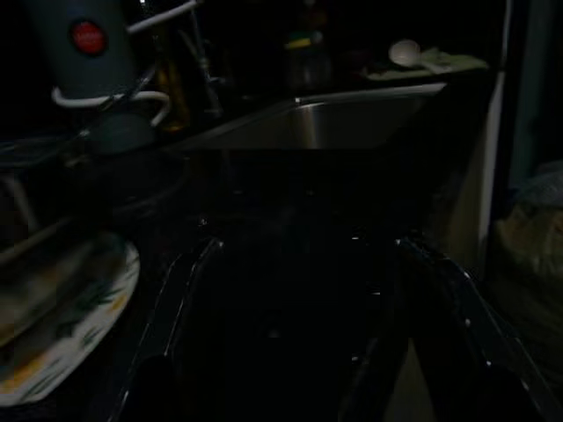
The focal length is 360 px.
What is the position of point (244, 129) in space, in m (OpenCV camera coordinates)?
(-0.089, -0.159, 0.758)

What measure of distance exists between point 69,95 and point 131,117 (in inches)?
3.32

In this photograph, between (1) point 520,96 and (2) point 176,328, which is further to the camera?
(1) point 520,96

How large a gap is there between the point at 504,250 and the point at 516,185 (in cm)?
21.3

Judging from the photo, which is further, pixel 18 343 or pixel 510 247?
pixel 510 247

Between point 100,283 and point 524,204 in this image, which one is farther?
point 524,204

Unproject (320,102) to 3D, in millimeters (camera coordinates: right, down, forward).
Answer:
(85, -255, 895)

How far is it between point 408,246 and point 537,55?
1.06m

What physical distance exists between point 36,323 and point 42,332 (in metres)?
0.01

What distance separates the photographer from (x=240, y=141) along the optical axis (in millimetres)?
758

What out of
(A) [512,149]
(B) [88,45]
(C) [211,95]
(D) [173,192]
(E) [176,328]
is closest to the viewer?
(E) [176,328]

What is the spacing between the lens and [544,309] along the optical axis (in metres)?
0.88

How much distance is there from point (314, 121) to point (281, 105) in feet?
0.29

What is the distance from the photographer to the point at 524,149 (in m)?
1.00

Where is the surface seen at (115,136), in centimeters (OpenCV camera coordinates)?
(-25.8, -10.3, 54.3)

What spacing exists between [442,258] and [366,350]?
5.5cm

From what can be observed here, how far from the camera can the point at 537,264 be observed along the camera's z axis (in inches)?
34.93

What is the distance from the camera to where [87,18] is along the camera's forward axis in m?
0.48

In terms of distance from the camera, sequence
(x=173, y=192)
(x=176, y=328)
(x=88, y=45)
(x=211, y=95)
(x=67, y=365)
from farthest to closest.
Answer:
(x=211, y=95) > (x=88, y=45) > (x=173, y=192) > (x=67, y=365) > (x=176, y=328)

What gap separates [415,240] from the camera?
0.328 ft

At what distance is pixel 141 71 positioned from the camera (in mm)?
580

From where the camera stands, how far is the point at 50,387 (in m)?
0.15

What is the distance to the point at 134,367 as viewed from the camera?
63mm
